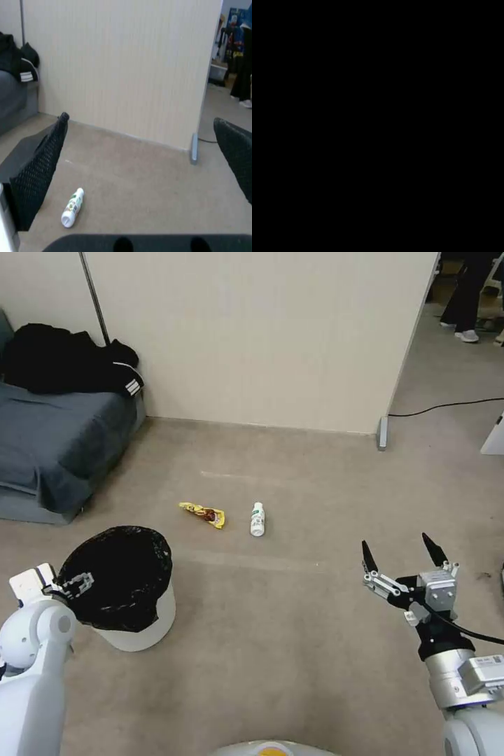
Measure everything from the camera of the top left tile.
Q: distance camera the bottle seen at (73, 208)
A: About 632mm.
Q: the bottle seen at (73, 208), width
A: I'd say 51mm.
